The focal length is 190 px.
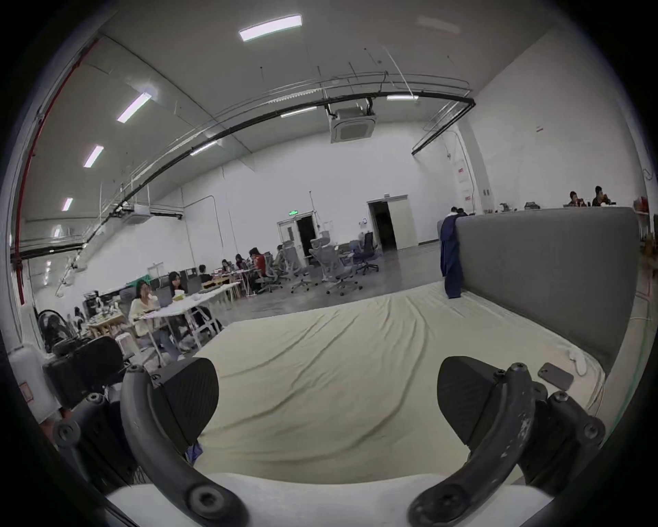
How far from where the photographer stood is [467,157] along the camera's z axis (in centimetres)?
546.8

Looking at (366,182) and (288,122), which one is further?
(366,182)

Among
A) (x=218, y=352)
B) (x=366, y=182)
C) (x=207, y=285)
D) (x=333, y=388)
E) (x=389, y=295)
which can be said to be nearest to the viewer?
(x=333, y=388)

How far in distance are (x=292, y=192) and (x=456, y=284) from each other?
7081mm

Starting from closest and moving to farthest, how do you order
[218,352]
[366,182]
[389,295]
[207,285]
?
[218,352], [389,295], [207,285], [366,182]

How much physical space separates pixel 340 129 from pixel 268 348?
166.83 inches

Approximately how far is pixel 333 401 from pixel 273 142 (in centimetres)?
844.3

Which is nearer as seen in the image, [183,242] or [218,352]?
[218,352]

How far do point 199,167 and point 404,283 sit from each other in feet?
28.726

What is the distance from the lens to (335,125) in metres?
3.366

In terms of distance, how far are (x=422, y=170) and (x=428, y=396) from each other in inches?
329.00

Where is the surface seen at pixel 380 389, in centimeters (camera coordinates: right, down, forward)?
(18.2, 44.5, 58.6)

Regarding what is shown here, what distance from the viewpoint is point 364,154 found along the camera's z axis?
6847 millimetres

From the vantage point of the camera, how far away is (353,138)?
402.7 cm

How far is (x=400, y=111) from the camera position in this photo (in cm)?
561.0

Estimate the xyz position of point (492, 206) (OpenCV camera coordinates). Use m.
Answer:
(6.275, -2.215, 5.546)

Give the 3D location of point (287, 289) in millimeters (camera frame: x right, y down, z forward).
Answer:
(-1073, 665, 4931)

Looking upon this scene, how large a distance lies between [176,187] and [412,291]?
34.736 feet

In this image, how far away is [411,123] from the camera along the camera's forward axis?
6.414m

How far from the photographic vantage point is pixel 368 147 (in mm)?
6785

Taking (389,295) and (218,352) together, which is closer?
(218,352)

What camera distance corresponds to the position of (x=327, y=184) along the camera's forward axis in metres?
7.084

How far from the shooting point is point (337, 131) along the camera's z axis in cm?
360.0
